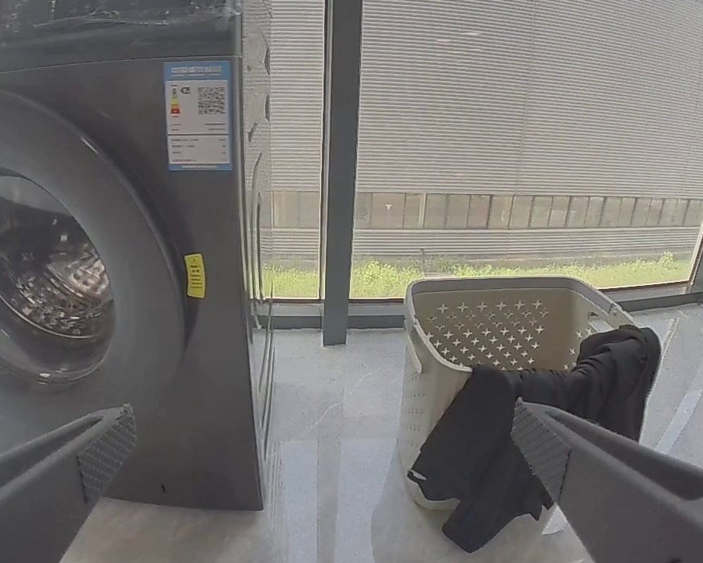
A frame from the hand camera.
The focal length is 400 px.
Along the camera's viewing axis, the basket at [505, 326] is 0.789 m out.
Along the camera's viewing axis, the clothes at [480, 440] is 0.530 m out.
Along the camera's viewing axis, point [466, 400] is 0.527 m out.
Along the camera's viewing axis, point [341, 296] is 1.047 m out.
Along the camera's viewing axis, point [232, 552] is 0.593 m out.
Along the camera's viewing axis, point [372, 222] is 1.115 m out.
